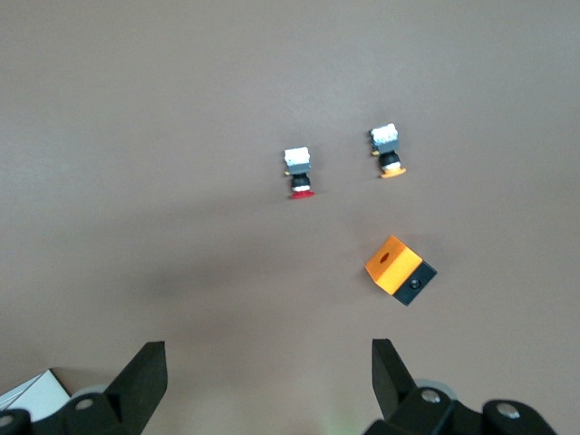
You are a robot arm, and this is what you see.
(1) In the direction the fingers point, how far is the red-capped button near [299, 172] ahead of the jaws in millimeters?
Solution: Around 387 millimeters
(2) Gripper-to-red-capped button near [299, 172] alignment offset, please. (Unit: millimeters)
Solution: 26 millimeters right, 86 millimeters up
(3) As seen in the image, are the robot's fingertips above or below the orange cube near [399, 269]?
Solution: Below
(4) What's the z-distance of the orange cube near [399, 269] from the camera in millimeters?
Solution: Around 519 millimeters
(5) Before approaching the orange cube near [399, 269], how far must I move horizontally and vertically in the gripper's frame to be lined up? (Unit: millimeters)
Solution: 173 millimeters right, 56 millimeters down
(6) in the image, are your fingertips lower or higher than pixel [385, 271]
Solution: Lower
